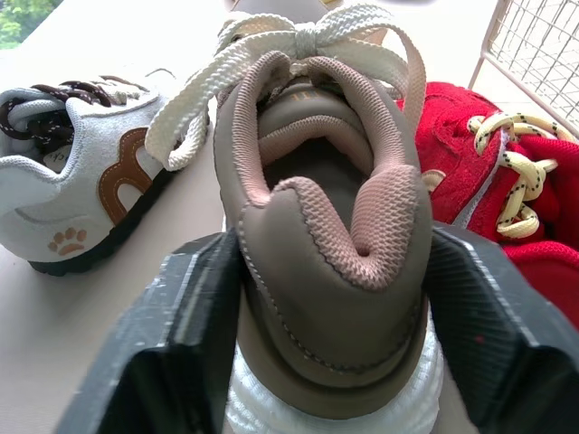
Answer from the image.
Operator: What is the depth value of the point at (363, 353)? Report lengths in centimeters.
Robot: 7.8 centimeters
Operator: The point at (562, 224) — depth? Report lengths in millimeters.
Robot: 139 millimeters
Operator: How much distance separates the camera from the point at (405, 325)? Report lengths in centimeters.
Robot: 7.9 centimeters
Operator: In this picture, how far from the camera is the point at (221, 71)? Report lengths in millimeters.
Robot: 99 millimeters
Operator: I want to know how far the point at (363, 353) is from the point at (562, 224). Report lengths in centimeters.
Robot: 11.2 centimeters
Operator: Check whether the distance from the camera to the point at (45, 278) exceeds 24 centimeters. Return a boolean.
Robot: false
